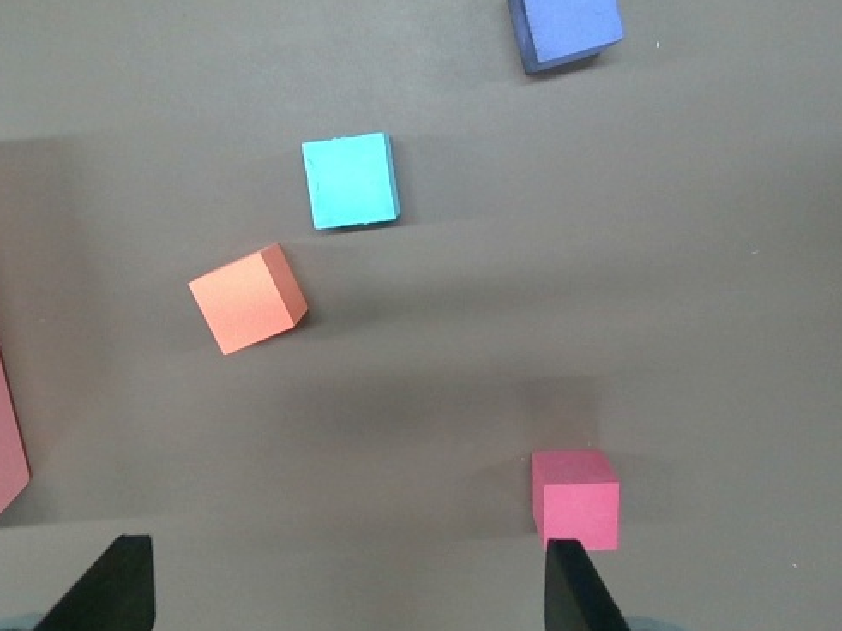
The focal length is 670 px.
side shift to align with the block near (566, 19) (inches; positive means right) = 4.8
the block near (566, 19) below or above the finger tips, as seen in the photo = above
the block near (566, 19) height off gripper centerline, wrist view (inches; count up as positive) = 8.8
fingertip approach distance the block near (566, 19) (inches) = 11.3
